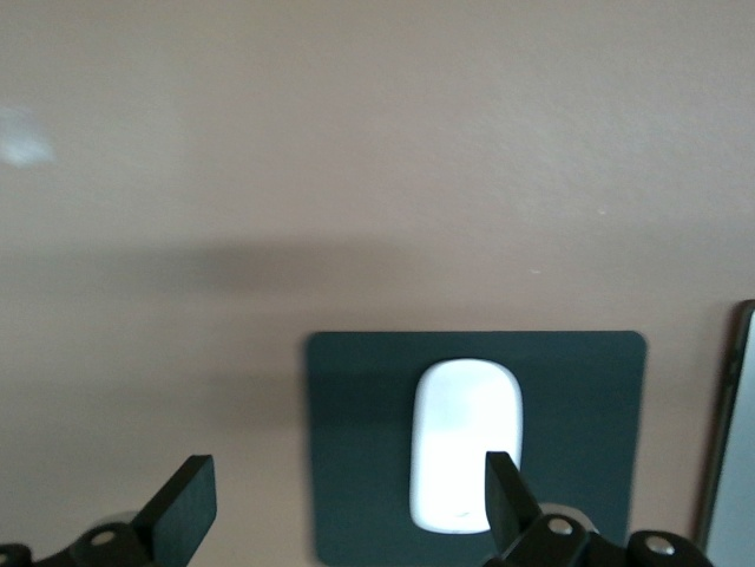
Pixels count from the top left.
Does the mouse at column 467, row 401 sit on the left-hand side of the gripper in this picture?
No

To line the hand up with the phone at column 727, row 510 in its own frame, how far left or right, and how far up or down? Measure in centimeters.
Right by 22.9 centimeters, then down by 8.8 centimeters

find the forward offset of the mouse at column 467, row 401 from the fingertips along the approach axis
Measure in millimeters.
104 millimeters

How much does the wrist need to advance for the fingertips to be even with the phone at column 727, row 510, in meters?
0.116 meters

